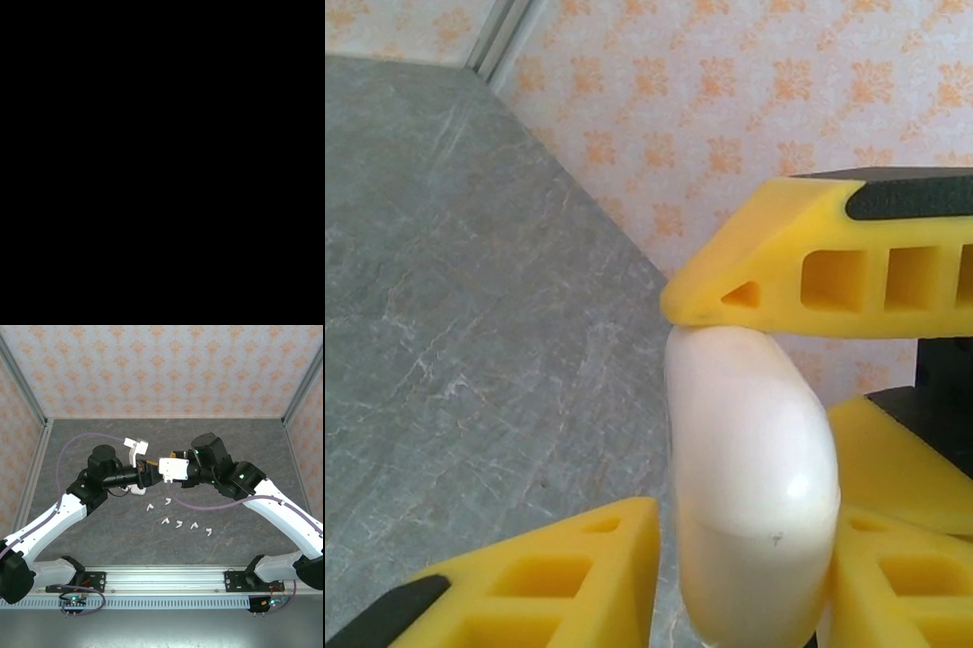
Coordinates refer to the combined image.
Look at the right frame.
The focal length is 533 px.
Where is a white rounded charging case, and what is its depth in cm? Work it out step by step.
Pixel: (746, 473)
Edge pixels: (675, 491), (837, 480)
Span in the image = sqrt((837 - 675)**2 + (491 - 480)**2) = 162 px
Actual span ~ 2.1 cm
Distance from the camera = focal length * actual span / span in the image = 533 * 2.1 / 162 = 6.9 cm
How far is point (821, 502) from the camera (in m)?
0.065
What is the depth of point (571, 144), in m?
0.759
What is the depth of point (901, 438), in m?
0.123
